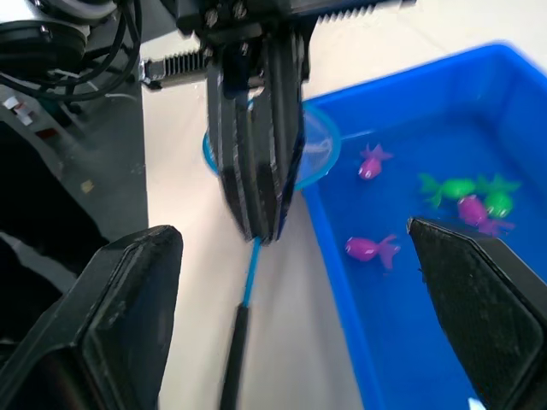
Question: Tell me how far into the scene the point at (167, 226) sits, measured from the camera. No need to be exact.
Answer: 4 in.

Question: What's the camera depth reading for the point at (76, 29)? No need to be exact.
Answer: Estimated at 9 in.

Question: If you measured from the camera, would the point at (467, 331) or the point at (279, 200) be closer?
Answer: The point at (467, 331), I think.

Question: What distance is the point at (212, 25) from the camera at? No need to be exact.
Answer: About 5 in.

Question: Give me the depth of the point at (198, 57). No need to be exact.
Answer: That's 6 in.

